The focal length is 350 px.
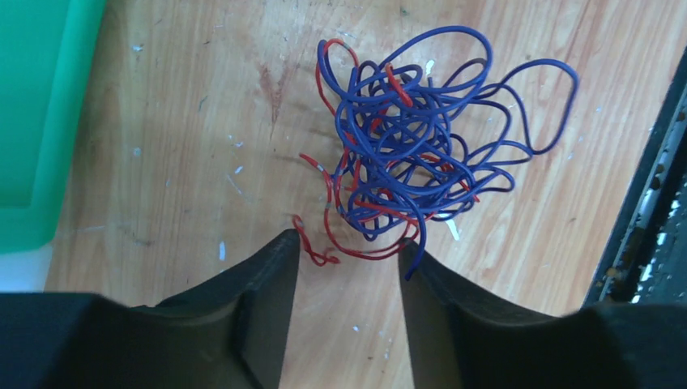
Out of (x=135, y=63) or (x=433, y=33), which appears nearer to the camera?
(x=135, y=63)

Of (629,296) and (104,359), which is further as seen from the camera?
(629,296)

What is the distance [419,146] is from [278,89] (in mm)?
63

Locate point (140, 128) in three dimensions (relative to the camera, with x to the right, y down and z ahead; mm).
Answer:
(-84, -28, 139)

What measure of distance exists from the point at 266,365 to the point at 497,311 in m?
0.063

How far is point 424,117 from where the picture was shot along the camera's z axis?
0.437 feet

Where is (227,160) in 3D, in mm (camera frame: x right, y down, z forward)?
(-52, -16, 149)

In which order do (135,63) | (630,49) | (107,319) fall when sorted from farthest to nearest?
(630,49)
(135,63)
(107,319)

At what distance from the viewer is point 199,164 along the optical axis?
147mm

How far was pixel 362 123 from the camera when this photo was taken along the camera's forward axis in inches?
5.67

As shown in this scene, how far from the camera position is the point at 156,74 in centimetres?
13.6

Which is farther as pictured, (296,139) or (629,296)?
(629,296)

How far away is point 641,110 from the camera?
0.187m

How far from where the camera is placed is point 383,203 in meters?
0.143

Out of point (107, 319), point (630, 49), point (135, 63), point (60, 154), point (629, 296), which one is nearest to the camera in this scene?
point (107, 319)

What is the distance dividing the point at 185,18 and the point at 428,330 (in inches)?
5.51

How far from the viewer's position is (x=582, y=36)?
6.69 inches

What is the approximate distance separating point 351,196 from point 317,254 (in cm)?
3.6

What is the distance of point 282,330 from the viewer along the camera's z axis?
0.386 ft

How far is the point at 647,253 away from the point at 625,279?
0.021m

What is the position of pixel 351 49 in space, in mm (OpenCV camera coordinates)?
(1, -64, 149)

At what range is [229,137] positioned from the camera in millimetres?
147

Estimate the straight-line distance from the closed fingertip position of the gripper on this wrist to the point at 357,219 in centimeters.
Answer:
1.3

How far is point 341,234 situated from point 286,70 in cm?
7.8

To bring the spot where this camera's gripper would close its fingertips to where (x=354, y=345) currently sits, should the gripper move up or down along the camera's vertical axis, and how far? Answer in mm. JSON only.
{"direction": "down", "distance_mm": 60}

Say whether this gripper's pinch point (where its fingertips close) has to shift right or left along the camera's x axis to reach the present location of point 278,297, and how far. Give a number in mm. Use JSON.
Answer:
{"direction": "left", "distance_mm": 22}

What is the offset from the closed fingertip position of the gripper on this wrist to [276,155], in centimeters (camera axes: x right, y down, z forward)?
(-3.1, -3.7, 0.4)
